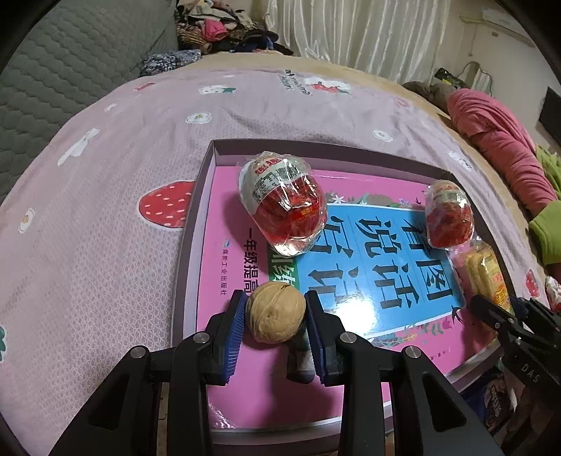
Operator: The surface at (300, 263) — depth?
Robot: 15 cm or so.
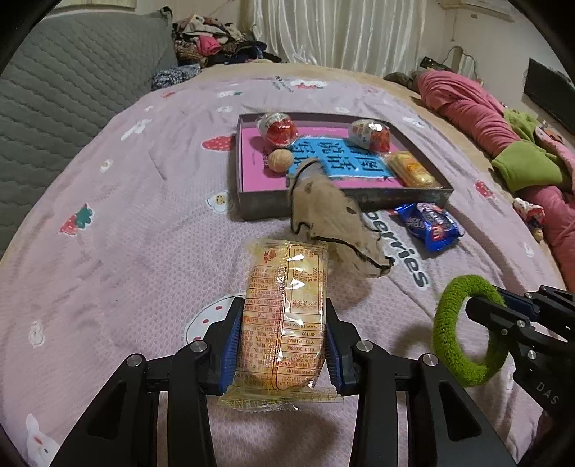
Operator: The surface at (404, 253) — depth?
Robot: 21 cm or so.
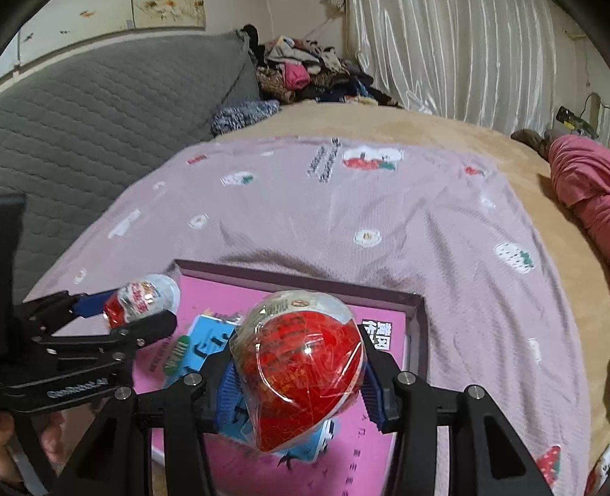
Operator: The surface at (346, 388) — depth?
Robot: 7 cm or so.
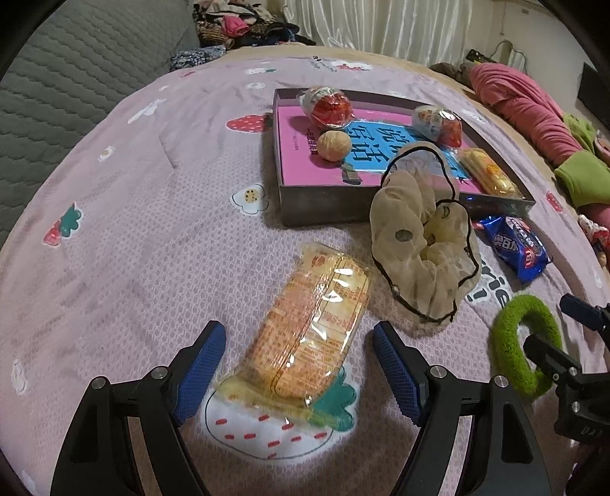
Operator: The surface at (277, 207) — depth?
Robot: 18 cm or so.
